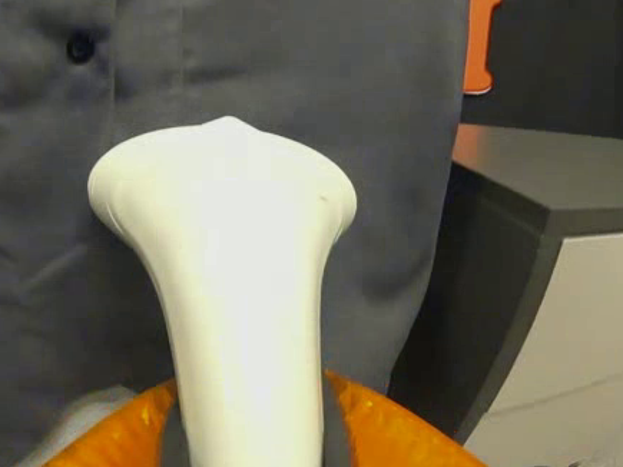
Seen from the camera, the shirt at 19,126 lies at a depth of 0.216 m.
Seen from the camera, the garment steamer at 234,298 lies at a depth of 0.121 m.
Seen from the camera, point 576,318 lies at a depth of 0.273 m.
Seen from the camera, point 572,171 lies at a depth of 0.336 m.
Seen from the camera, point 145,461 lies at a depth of 0.091 m.
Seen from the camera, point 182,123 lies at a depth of 0.237 m.
